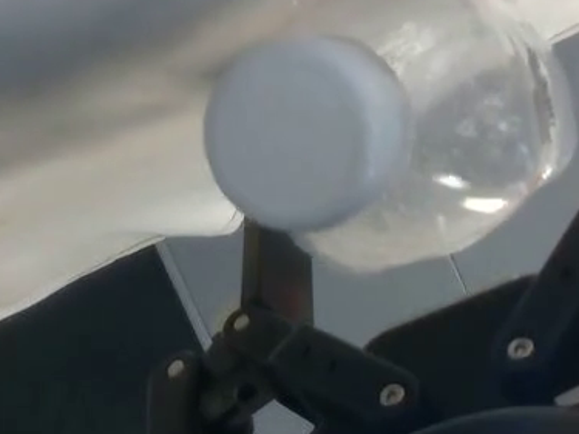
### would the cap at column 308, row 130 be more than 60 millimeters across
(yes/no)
No

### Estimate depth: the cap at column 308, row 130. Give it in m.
~0.149 meters

